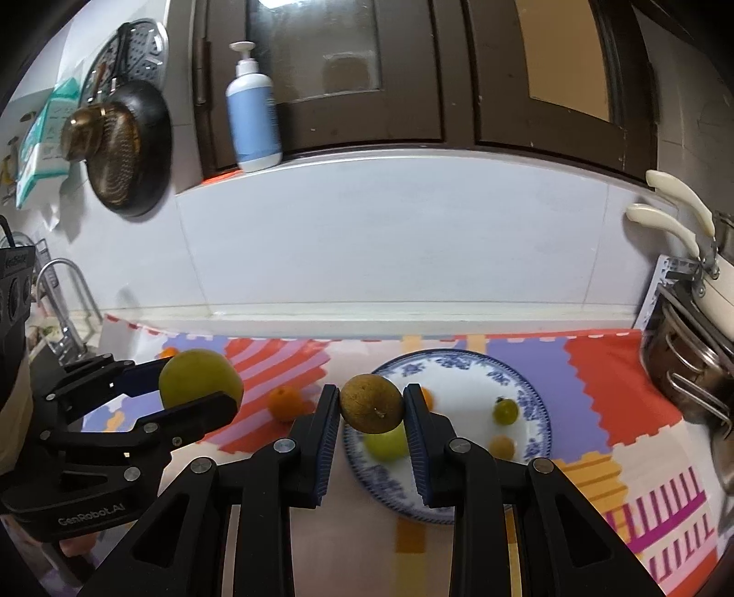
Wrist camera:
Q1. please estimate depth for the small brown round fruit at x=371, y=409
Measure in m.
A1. 0.103 m

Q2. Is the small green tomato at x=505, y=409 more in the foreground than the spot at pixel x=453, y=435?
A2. no

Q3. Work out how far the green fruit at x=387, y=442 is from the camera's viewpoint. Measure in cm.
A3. 22.5 cm

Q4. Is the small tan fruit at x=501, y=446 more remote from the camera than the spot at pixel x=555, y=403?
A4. no

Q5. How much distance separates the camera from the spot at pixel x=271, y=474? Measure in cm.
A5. 6.2 cm

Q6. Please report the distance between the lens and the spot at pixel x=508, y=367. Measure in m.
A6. 0.313 m

